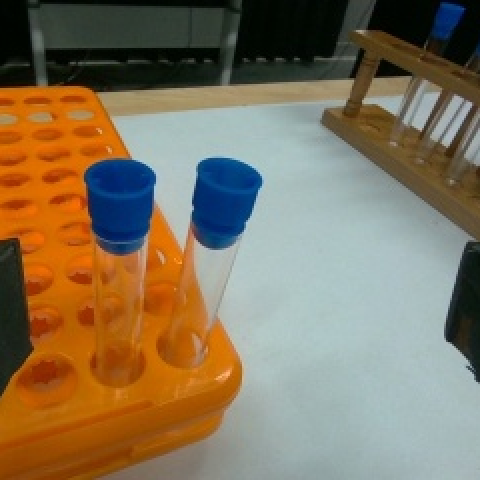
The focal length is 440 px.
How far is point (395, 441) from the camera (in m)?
0.183
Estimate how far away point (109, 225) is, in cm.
10.1
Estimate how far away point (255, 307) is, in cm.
23.1
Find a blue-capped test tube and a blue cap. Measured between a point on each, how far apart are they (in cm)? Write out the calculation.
Blue-capped test tube: at (229, 181), depth ≈ 10.9 cm
Blue cap: at (117, 179), depth ≈ 10.3 cm
Difference across the image ≈ 2.7 cm
Depth difference = 10.9 − 10.3 = 0.6 cm
Distance = √(difference across the image² + depth difference²) = √(2.7² + 0.6²) = 2.8 cm
